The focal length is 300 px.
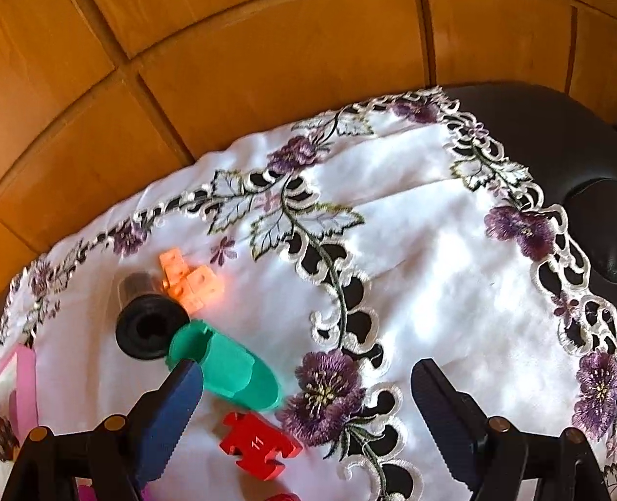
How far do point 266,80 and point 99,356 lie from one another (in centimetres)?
37.3

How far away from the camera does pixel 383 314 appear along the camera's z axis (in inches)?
7.26

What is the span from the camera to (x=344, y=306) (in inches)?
7.74

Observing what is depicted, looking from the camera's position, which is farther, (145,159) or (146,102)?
(145,159)

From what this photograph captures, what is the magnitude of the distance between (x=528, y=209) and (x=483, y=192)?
0.138ft

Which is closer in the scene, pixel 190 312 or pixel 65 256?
pixel 190 312

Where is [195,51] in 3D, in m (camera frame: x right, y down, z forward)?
(-0.136, -0.249, 0.290)

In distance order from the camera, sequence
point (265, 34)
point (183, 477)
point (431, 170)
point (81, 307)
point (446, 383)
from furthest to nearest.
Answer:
point (265, 34) > point (81, 307) > point (431, 170) > point (183, 477) > point (446, 383)

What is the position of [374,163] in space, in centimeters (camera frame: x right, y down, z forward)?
(6.1, -8.1, 26.6)

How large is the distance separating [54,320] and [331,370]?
1.137 feet

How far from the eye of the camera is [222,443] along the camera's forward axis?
147 mm

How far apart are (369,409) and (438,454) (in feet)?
0.164

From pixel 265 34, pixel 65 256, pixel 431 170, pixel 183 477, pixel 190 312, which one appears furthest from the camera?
pixel 65 256

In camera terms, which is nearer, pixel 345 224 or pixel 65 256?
pixel 345 224

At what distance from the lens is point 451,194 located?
0.742 ft

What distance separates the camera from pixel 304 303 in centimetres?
20.6

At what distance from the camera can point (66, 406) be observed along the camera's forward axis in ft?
0.636

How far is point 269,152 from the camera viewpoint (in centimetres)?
31.7

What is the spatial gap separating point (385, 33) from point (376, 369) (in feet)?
1.319

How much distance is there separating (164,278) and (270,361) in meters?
0.136

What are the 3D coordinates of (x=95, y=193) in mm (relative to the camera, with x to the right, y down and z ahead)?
(-341, -101, 390)

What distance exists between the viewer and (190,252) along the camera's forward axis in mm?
264

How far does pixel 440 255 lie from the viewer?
7.79 inches
